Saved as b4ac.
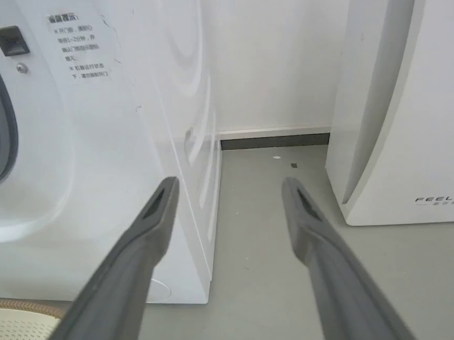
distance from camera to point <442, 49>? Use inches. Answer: 12.6 inches
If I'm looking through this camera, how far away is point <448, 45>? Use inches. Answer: 12.5 inches
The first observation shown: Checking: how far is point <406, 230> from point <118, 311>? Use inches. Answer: 26.7 inches
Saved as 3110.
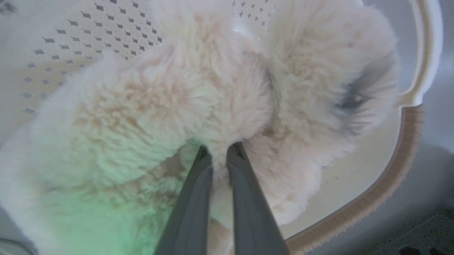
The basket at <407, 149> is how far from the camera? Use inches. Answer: 4.9 inches
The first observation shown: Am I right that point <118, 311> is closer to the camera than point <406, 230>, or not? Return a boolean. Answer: True
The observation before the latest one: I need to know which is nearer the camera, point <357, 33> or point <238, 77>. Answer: Point <357, 33>
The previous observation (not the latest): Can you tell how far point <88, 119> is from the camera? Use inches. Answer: 9.0 inches
